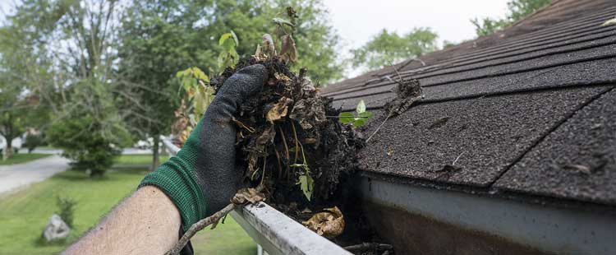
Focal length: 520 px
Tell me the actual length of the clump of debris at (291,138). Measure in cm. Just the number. 18.6
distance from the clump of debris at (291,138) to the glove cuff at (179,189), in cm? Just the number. 13.5
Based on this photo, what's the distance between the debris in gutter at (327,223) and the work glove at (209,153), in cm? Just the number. 15.2
